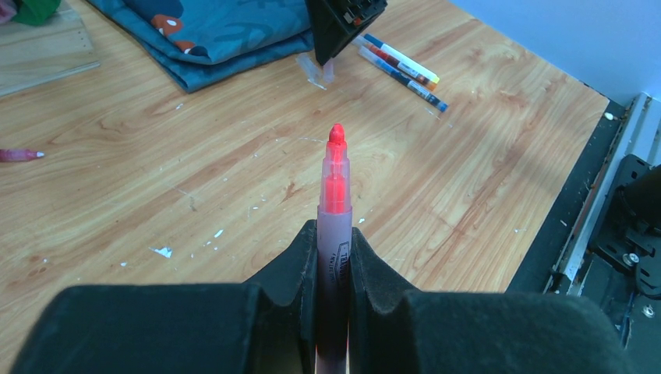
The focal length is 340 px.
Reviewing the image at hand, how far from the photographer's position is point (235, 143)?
0.330 meters

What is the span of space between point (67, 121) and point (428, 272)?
0.354 meters

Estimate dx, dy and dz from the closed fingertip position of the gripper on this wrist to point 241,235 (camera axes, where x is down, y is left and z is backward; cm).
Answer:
(1.9, 7.8, -12.9)

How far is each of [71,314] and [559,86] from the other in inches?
25.37

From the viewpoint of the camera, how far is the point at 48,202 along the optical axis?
260 mm

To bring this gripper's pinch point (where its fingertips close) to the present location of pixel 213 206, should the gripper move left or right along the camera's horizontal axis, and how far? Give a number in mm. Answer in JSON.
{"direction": "left", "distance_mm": 104}

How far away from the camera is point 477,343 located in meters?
0.031

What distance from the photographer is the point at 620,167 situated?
1.413 ft

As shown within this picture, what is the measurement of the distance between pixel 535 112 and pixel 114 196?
51.6cm

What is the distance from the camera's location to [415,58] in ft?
1.578

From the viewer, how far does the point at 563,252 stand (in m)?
0.349

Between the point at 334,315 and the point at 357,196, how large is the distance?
22.4 cm

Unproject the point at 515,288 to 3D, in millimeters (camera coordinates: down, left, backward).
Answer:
(91, -166, -309)

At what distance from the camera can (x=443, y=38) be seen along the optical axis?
0.532 meters

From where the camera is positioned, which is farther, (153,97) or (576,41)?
(576,41)

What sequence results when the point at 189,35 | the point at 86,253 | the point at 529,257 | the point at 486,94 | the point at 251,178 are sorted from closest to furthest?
the point at 86,253 < the point at 251,178 < the point at 529,257 < the point at 189,35 < the point at 486,94

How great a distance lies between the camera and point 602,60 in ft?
1.924

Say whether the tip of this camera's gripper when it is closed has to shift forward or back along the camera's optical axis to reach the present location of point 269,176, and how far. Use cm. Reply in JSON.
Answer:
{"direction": "forward", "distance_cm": 16.8}

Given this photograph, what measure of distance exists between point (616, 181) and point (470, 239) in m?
0.239

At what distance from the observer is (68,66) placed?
32.7 centimetres

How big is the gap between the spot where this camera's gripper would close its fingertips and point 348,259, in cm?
4.5

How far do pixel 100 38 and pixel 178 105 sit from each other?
134mm

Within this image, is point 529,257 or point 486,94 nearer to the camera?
point 529,257

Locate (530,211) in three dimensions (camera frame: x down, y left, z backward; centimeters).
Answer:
(2.3, -21.0, -36.2)

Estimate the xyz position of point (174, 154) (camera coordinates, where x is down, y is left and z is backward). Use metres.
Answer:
(-0.033, 0.149, -0.308)

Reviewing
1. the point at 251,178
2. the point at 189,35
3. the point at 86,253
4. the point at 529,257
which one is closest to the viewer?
the point at 86,253

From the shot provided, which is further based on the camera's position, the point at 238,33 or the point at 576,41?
the point at 576,41
